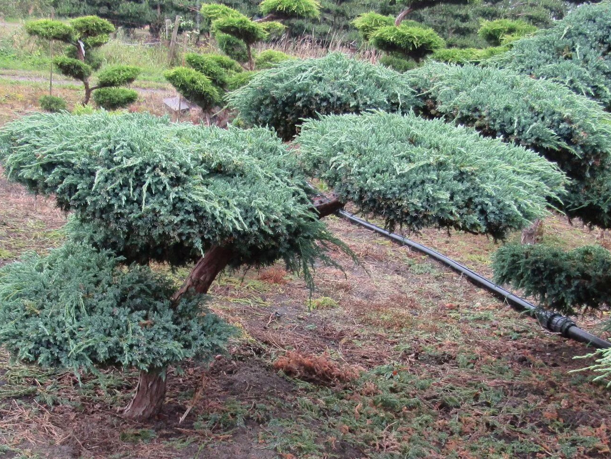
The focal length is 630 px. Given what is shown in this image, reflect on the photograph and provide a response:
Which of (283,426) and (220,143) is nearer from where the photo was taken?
(220,143)

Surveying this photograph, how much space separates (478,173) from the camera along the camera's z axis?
241 cm

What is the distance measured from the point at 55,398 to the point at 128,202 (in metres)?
1.61

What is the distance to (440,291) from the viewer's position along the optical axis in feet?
19.8

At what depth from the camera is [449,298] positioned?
5.90m

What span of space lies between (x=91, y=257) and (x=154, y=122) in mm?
728

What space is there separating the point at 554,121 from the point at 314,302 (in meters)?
2.94

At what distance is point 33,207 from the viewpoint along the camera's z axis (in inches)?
262

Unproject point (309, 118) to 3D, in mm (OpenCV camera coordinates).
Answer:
(25, -603, 3397)

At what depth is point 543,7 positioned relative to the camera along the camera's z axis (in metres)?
18.4

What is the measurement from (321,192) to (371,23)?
6.28 metres

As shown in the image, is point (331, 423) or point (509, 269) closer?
point (331, 423)

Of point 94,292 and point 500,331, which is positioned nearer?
point 94,292

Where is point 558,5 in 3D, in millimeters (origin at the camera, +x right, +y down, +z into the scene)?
(7692, -6806, 18898)

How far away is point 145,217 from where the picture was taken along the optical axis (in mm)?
2384

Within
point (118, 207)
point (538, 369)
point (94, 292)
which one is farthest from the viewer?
point (538, 369)

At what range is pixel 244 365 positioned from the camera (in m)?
4.13

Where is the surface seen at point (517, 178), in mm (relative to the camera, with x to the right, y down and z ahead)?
(825, -197, 2420)

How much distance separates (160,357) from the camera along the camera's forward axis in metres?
2.77

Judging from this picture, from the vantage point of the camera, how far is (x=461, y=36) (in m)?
18.4

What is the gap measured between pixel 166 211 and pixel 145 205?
80 mm

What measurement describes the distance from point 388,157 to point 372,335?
9.00ft

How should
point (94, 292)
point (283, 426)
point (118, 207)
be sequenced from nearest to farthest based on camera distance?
1. point (118, 207)
2. point (94, 292)
3. point (283, 426)
